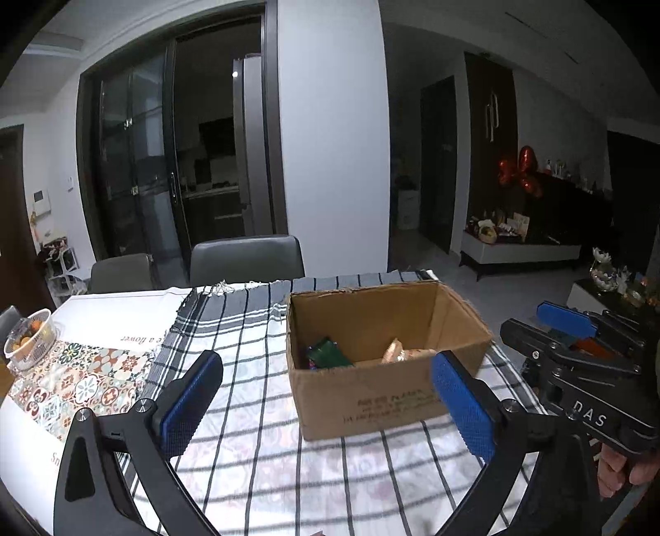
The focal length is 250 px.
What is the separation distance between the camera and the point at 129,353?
1.422ft

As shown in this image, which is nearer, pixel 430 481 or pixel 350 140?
pixel 430 481

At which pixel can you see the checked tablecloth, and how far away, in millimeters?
(247, 412), 335 millimeters

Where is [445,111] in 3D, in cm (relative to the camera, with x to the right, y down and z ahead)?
(134.0, -191.2, 218.1)

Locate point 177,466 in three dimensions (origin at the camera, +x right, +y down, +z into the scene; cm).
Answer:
(-20.8, 25.8, 23.3)

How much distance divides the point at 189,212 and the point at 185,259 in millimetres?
1965

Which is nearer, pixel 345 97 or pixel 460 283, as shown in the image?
pixel 345 97

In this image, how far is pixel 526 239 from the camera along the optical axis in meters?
2.004

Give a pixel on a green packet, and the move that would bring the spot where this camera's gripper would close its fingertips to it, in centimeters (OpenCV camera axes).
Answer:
(330, 352), offset (0.5, 7.2, 23.5)

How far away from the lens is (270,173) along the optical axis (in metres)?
1.273

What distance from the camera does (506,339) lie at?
13.8 centimetres

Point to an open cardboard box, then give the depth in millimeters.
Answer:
(371,396), 248 millimeters

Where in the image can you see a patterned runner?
(74, 379)

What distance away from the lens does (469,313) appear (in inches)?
11.52

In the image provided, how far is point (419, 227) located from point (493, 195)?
1405 mm

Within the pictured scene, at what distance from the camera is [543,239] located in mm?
2021

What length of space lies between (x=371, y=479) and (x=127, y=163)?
1.998 m

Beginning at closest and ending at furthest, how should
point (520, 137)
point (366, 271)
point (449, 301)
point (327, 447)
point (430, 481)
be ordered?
point (430, 481), point (327, 447), point (449, 301), point (366, 271), point (520, 137)

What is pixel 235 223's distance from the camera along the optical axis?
320.4 centimetres

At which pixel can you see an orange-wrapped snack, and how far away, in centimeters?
[398,352], 38.4 centimeters

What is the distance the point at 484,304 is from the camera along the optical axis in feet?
5.882

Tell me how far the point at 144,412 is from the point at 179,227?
170.0 centimetres
